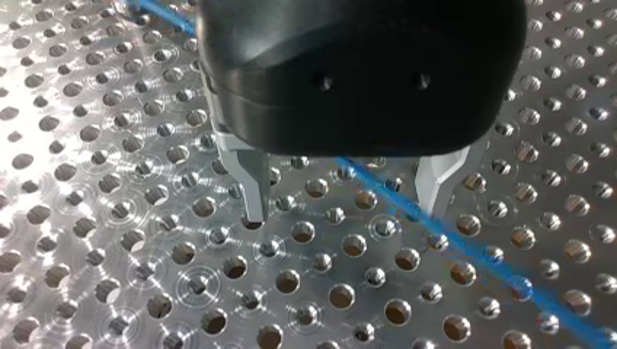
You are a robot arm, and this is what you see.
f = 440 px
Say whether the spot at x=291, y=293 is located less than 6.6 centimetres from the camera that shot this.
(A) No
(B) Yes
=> A
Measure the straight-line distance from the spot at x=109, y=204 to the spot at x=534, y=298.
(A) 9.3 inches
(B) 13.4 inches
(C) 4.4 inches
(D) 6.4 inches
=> D
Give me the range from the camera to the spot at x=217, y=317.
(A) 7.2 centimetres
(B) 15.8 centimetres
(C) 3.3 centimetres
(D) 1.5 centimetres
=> B
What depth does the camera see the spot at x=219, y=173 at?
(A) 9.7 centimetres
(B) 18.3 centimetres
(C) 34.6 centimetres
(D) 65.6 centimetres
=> B
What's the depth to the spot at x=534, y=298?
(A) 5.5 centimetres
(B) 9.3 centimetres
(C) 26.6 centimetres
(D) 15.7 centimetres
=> D
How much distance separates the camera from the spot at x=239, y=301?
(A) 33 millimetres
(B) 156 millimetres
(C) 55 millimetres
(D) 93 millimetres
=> B
